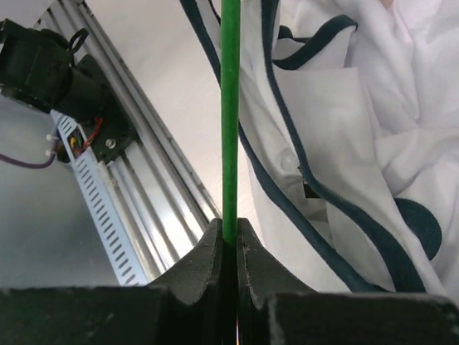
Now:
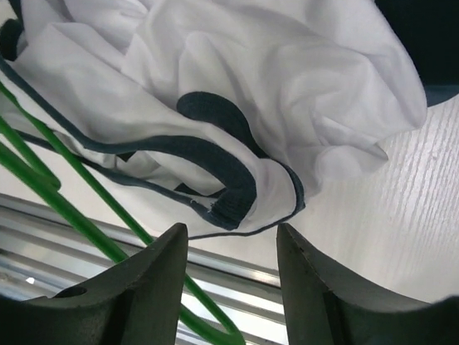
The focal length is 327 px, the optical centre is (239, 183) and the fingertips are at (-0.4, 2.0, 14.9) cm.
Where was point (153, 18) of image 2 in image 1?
[445, 139]
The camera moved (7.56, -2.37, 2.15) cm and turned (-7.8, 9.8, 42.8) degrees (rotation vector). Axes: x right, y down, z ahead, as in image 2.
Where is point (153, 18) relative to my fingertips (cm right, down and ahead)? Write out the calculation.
Same point in image 1: (445, 139)
Lens distortion: small
Without the rotation = (445, 139) rotated by (7.8, -9.8, -42.8) degrees = (291, -7)
Parallax in x = 291 - 153 = 138 px
Pixels from centre = 291 - 239 = 52 px
Depth = (focal length * move right - pixels from centre * move ahead) / parallax = (327 * 7.56 - 52 * 2.15) / 138 = (2472.12 - 111.8) / 138 = 2360.32 / 138 = 17.1 cm
Right of the camera = (x - centre x) * depth / focal length = (153 - 239) * 17.1 / 327 = -4.5 cm
Down from the camera = (y - centre y) * depth / focal length = (18 - 183) * 17.1 / 327 = -8.6 cm
From the fingertips = (right, down, depth) - fingertips = (-4.5, -8.6, 17.1) - (-0.4, 2.0, 14.9) = (-4.1, -10.6, 2.2) cm
Between the fingers? no
